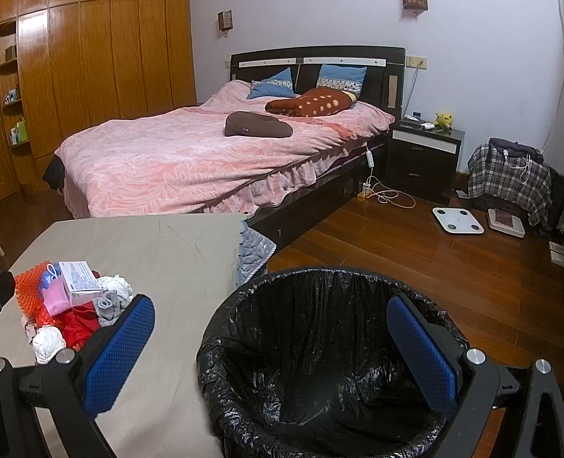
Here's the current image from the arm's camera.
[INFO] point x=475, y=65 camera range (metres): 1.37
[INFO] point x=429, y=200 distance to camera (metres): 1.73
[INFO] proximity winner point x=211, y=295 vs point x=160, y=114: point x=211, y=295
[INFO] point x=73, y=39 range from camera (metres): 1.88
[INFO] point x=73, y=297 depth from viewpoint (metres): 0.31
